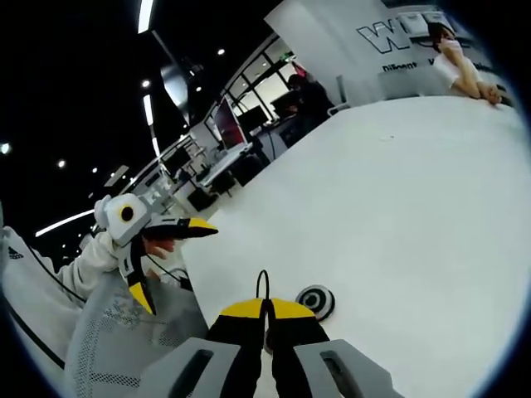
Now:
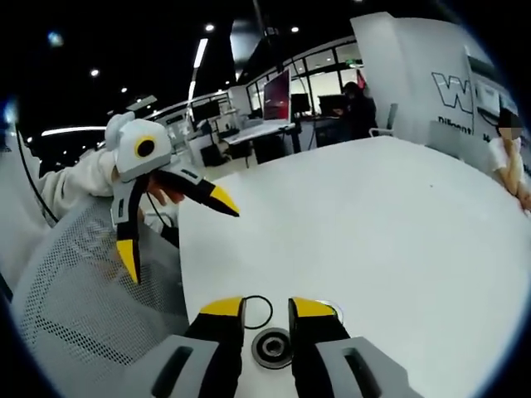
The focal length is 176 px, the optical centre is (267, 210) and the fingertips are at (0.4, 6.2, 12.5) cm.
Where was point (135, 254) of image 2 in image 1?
[146, 294]
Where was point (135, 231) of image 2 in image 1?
[142, 276]
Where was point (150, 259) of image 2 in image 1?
[176, 310]
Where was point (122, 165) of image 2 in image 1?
[115, 233]
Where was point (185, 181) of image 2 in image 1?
[167, 226]
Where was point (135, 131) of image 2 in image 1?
[114, 205]
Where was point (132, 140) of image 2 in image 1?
[114, 212]
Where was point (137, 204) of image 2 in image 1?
[139, 259]
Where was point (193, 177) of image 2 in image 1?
[172, 221]
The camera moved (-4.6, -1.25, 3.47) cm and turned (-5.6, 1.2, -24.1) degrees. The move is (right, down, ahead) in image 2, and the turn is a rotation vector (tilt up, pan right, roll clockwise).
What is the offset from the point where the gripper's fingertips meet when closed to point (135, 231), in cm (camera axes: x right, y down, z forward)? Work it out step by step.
Same point in image 1: (142, 276)
Lens distortion: too large to triangulate
Depth by eye: about 16.0 cm
Right of the camera: about -15.2 cm
Down from the camera: about 2.4 cm
From the fingertips = (right, down, depth) - fingertips = (-15.2, 2.4, 16.0) - (0.4, 6.2, 12.5) = (-15.6, -3.8, 3.5) cm
Is that point where the fingertips would close? no
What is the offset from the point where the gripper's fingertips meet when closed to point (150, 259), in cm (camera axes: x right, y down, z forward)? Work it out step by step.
Same point in image 1: (176, 310)
Lens distortion: too large to triangulate
Depth by eye: about 22.2 cm
Right of the camera: about -18.1 cm
Down from the camera: about 7.5 cm
From the fingertips = (right, down, depth) - fingertips = (-18.1, 7.5, 22.2) - (0.4, 6.2, 12.5) = (-18.5, 1.3, 9.7) cm
Is that point where the fingertips would close? no
